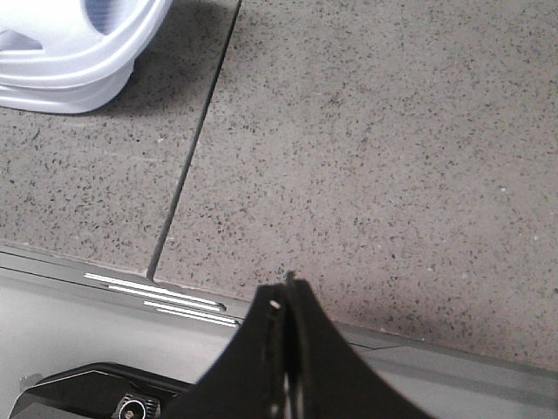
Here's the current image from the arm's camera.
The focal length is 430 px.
point column 182, row 201 distance to camera (metres): 0.269
point column 186, row 288 or point column 456, row 117 nearer camera: point column 186, row 288
point column 202, row 247 to point column 270, row 366 depth separation (metres): 0.183
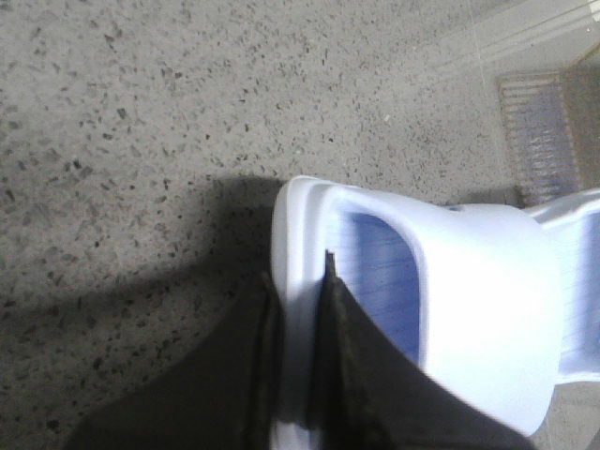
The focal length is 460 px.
point column 472, row 183 distance to camera (metres): 0.312
point column 447, row 202 or point column 315, row 75 nearer camera: point column 315, row 75
